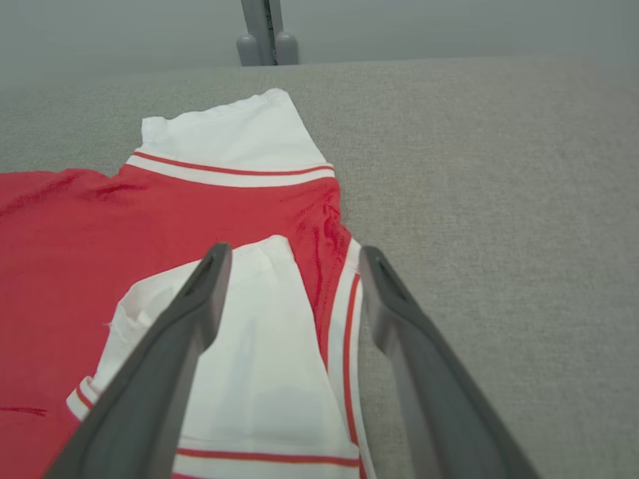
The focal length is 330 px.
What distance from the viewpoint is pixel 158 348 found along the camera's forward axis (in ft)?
0.223

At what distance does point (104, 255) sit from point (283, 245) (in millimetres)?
127

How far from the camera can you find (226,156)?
0.256m

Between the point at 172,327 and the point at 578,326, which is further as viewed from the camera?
the point at 578,326

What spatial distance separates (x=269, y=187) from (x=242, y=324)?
102mm

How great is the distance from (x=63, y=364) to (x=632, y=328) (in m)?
0.336

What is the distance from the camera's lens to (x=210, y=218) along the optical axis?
227 mm

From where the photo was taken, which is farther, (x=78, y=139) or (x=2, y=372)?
(x=78, y=139)

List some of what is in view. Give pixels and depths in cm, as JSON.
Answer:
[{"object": "striped neckline", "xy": [343, 313], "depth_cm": 18.8}]

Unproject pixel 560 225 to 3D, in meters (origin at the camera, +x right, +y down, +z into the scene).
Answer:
(0.159, -0.009, 0.222)

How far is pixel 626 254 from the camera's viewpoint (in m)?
0.213

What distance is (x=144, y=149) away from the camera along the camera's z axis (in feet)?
0.841

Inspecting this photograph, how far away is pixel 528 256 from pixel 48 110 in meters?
0.459

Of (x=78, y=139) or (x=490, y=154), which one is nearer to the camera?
(x=490, y=154)

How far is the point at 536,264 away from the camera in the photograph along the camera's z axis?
0.209m

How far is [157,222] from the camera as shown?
0.227 metres

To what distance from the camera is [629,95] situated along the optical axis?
0.956ft

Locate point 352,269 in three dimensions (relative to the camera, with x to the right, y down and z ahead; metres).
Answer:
(0.020, 0.018, 0.199)
